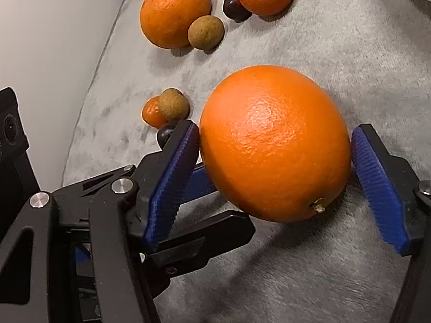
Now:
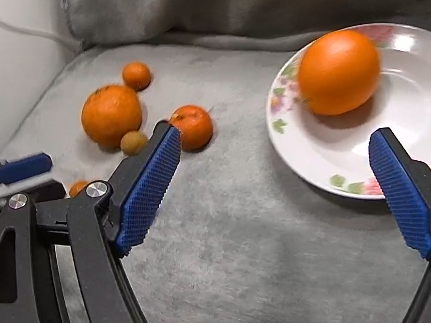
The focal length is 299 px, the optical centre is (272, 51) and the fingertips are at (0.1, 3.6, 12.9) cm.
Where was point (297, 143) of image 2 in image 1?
out of view
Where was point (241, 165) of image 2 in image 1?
[341, 17]
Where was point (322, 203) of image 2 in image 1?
out of view
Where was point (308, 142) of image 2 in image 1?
out of view
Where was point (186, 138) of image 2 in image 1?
[262, 4]
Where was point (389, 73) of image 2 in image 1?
out of view
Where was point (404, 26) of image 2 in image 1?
out of view
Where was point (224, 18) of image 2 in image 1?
out of view
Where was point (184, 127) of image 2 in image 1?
out of view
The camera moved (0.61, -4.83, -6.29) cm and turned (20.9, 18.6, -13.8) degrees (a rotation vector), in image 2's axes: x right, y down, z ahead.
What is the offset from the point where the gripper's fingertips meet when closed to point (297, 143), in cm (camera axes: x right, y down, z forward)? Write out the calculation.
In image 1: out of view, so can't triangulate
Depth by eye ≈ 21.3 cm
Right of the camera ≈ 1.8 cm
Down from the camera ≈ 6.8 cm
Offset = (right, down, depth) - fingertips = (1.8, 6.8, 21.3) - (0.1, 3.6, 12.9) = (1.7, 3.2, 8.4) cm
Between the fingers? no
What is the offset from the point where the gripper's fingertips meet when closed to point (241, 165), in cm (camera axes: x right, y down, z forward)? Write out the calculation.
In image 1: (341, 17)
Lens distortion: too large to triangulate
Depth by eye ≈ 23.2 cm
Right of the camera ≈ -2.5 cm
Down from the camera ≈ 9.4 cm
Offset = (right, down, depth) - fingertips = (-2.5, 9.4, 23.2) - (0.1, 3.6, 12.9) = (-2.6, 5.8, 10.3) cm
Between the fingers? no
